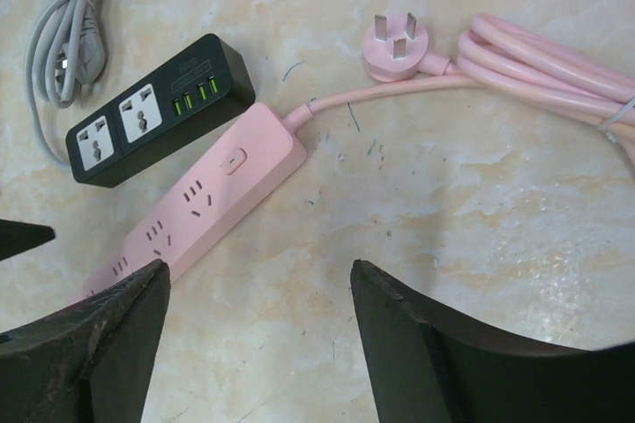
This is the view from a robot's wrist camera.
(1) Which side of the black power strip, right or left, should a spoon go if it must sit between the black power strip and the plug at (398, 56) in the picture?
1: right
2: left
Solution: 1
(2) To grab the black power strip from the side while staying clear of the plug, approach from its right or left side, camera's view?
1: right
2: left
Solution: 2
